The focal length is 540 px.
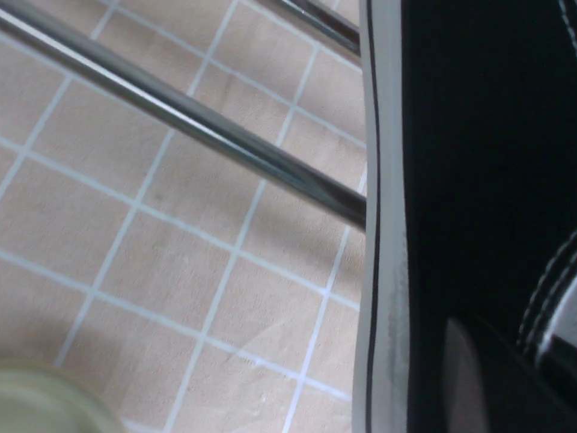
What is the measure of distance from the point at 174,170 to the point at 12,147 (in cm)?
6.6

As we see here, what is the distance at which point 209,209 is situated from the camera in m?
0.24

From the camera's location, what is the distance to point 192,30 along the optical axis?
10.59 inches

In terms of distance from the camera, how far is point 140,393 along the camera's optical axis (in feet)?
0.70

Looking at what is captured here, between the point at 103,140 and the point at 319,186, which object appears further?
the point at 103,140

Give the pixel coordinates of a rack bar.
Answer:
(173, 113)

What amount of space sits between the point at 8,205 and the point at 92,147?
42 millimetres

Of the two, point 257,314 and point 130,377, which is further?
point 257,314

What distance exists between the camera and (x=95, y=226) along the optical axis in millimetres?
225

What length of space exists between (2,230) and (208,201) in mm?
85

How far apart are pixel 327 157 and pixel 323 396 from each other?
4.55 inches

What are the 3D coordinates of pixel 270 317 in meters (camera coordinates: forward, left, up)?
(0.242, 0.008, -0.045)

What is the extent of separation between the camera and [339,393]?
0.24 m

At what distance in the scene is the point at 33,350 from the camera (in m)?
0.20

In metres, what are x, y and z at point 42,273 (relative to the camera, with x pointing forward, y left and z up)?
(0.212, 0.097, -0.022)

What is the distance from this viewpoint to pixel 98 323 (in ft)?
0.70

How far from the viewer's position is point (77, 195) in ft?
0.74

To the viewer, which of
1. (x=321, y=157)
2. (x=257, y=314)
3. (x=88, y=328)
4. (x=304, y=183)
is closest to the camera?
(x=304, y=183)
